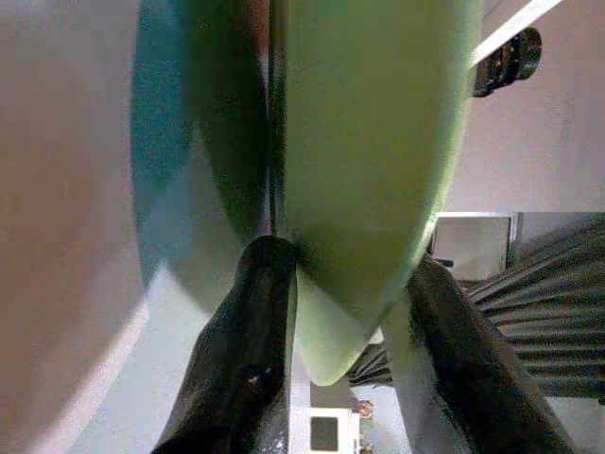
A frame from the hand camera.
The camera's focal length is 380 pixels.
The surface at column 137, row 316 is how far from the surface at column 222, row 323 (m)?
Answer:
Approx. 0.030 meters.
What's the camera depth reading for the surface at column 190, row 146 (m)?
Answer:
Approx. 0.098 meters.
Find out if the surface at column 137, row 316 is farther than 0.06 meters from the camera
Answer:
Yes.
